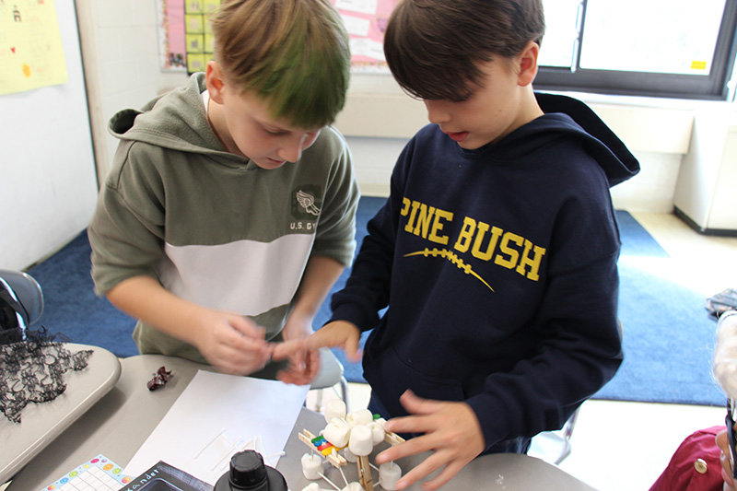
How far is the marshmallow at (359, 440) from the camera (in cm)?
64.7
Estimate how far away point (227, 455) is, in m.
0.73
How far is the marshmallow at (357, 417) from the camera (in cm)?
69.0
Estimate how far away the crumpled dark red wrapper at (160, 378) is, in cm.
84.6
